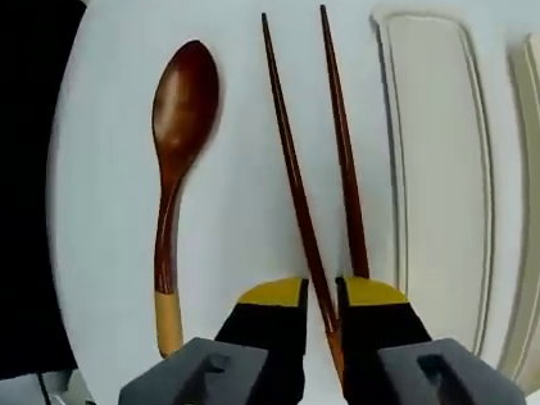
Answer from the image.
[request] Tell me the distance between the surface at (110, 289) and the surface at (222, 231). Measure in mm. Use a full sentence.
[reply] The distance separating the surface at (110, 289) and the surface at (222, 231) is roughly 101mm.
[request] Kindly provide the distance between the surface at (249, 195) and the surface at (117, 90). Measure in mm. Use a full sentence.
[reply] Between the surface at (249, 195) and the surface at (117, 90), the distance is 115mm.
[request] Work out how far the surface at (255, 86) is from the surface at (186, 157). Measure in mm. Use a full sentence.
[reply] The 3D distance between the surface at (255, 86) and the surface at (186, 157) comes to 50mm.
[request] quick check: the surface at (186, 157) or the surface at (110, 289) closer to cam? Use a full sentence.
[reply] Out of the surface at (186, 157) and the surface at (110, 289), closest to the camera is the surface at (186, 157).
